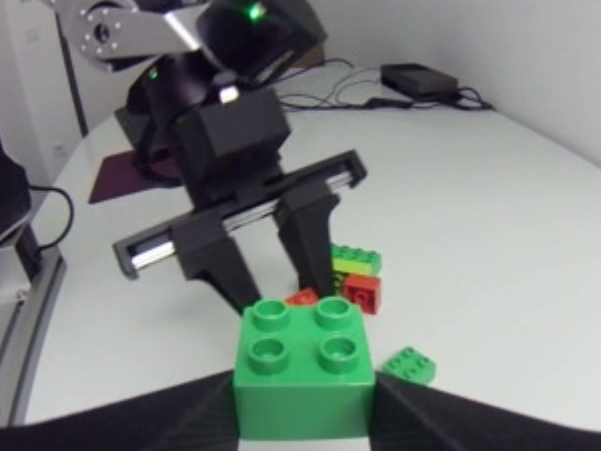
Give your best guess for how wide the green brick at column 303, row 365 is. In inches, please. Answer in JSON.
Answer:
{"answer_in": 1.2}
